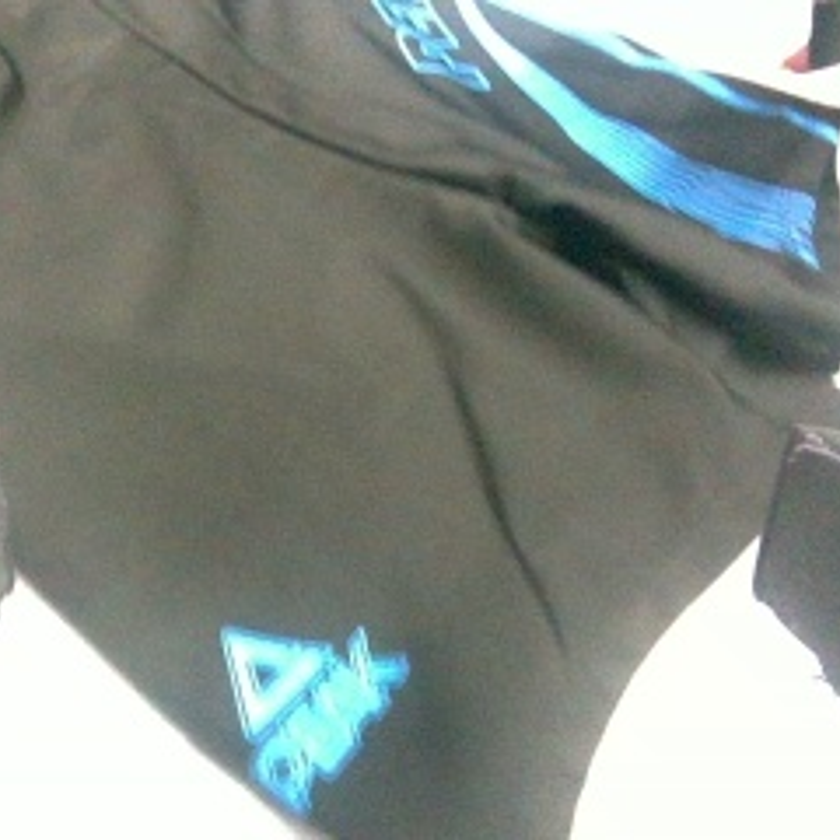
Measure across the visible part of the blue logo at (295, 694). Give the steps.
Actual size ≈ 3.2 cm
Opposite edges: (223, 642), (359, 741)
Apparent size = √((359 − 223)² + (741 − 642)²) = 168 px
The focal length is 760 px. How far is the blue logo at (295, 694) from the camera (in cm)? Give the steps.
Depth = focal length × actual size / apparent size = 760 × 3.2 / 168 = 14.5 cm
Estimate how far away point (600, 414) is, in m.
0.21
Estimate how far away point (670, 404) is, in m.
0.21
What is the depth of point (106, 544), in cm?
15.7
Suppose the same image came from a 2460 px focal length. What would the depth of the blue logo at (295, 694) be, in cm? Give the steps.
Depth = focal length × actual size / apparent size = 2460 × 3.2 / 168 = 46.9 cm
